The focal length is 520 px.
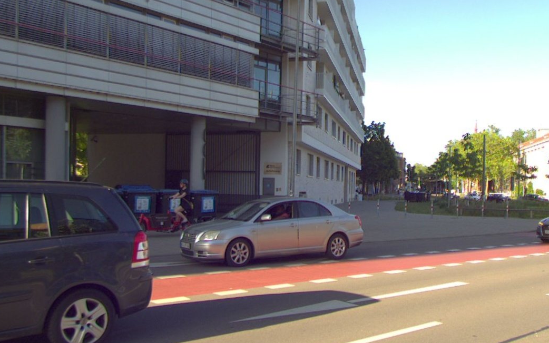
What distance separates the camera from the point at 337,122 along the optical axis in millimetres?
42531

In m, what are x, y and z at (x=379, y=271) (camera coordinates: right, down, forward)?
(2.09, 1.91, 10.25)

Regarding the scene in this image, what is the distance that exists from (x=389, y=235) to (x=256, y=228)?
30.4 ft

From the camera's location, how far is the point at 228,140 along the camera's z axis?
93.4 ft

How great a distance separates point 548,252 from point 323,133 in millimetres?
22072

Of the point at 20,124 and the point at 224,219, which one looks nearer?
the point at 224,219

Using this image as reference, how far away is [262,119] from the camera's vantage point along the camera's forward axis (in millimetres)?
26578

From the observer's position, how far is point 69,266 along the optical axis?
16.2ft

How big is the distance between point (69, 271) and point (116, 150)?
26.9 meters

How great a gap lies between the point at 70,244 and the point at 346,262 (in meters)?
7.82

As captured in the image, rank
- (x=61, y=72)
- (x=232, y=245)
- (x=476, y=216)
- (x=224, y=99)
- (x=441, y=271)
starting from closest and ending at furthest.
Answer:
(x=441, y=271)
(x=232, y=245)
(x=61, y=72)
(x=224, y=99)
(x=476, y=216)

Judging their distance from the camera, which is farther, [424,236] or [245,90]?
[245,90]

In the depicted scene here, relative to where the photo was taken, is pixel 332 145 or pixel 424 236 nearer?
pixel 424 236

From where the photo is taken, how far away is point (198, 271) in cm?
1021

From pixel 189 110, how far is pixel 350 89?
26.8 metres

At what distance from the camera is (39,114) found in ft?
59.8

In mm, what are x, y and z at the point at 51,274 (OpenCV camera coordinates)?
(-2026, 904, 4814)

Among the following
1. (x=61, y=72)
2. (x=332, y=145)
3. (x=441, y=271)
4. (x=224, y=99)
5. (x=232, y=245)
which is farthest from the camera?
(x=332, y=145)

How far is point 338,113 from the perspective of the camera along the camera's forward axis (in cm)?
3995

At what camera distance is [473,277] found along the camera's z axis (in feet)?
31.1

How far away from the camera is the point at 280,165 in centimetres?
2748

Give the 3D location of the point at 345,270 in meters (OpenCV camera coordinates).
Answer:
(1.42, 1.89, 10.27)

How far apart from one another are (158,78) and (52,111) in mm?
4076
